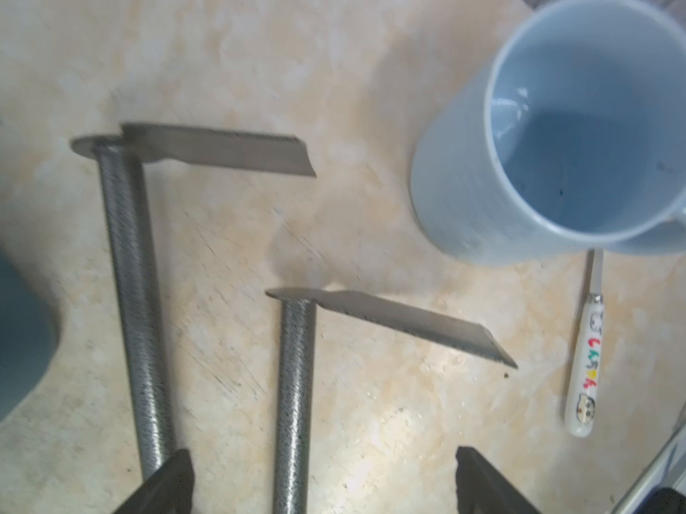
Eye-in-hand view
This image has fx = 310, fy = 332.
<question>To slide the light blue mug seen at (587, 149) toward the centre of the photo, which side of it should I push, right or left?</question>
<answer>right</answer>
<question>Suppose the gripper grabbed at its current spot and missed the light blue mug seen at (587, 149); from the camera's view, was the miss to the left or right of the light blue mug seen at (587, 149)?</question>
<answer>left</answer>
